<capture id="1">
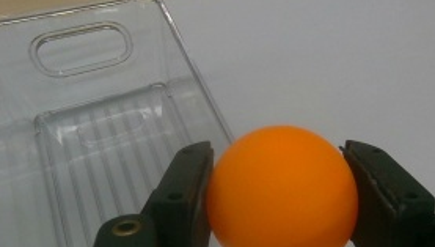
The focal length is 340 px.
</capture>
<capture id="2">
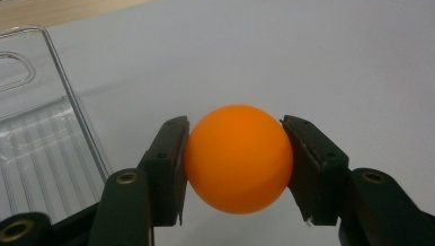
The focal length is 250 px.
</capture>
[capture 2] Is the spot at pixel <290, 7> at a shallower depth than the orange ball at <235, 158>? No.
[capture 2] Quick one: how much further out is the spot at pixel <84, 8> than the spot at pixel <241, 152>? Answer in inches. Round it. By about 9 inches.
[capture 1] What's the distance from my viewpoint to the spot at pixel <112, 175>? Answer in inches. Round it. 9 inches.
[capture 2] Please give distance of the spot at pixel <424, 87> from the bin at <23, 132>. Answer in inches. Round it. I get 17 inches.
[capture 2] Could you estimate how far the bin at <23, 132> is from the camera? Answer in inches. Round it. It's about 8 inches away.
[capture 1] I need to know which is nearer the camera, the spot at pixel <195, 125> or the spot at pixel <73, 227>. That's the spot at pixel <73, 227>.
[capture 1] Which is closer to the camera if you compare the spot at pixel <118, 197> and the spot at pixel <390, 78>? The spot at pixel <118, 197> is closer.
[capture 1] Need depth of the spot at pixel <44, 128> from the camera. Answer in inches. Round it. It's about 9 inches away.
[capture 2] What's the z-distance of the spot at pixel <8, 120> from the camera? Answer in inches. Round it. Roughly 8 inches from the viewpoint.
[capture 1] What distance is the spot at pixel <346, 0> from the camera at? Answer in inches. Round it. 13 inches, roughly.
